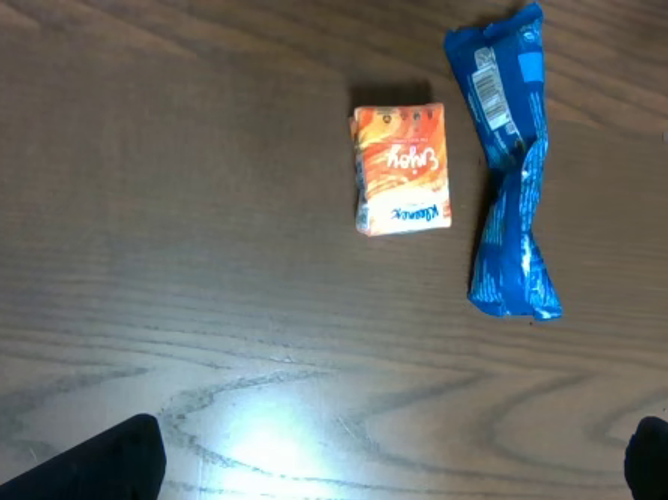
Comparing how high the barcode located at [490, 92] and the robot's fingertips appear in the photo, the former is higher.
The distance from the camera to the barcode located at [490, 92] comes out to 29 cm.
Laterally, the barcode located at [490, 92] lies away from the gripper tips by 6 cm right.
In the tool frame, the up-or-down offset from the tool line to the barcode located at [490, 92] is 4 cm up.
